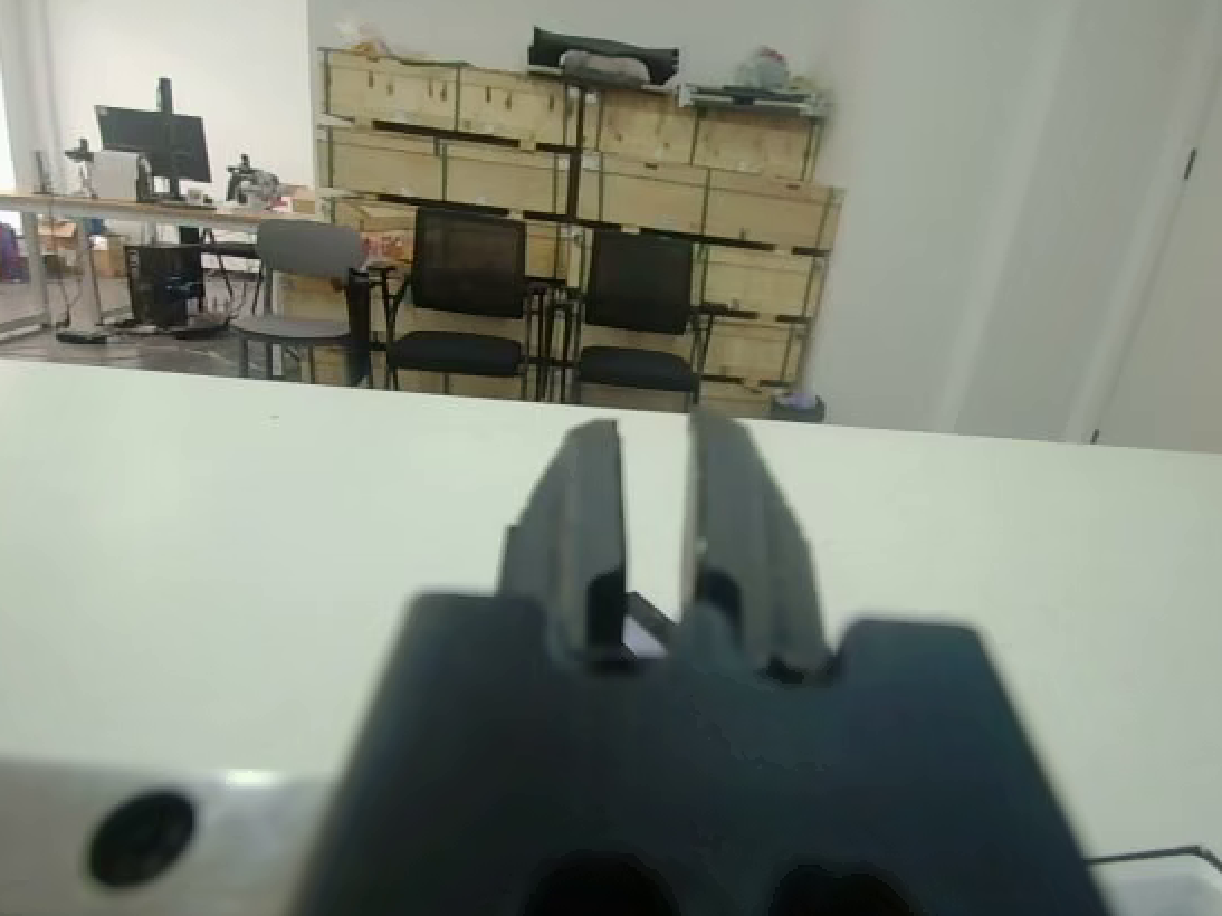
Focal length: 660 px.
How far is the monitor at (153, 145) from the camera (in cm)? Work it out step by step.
True span ≈ 24.6 cm
Endpoints: (151, 168), (157, 113)
Span in the image = √((157 - 151)² + (168 - 113)²) = 55 px
Distance = focal length × true span / span in the image = 660 × 24.6 / 55 = 295.2 cm
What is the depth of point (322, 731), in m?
0.239
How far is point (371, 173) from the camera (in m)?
2.588
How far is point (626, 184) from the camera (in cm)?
259.2
